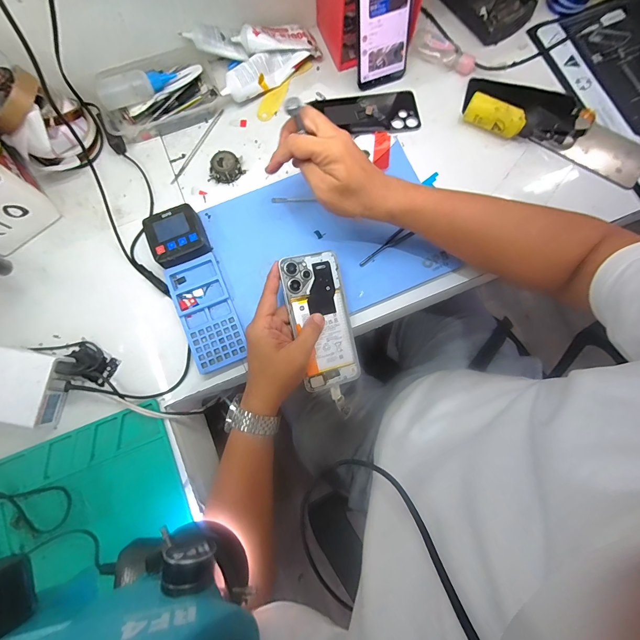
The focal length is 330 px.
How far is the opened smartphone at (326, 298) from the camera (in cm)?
40.5
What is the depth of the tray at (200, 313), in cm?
43.2
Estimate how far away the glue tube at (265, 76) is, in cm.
48.8
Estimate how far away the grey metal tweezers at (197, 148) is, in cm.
49.2
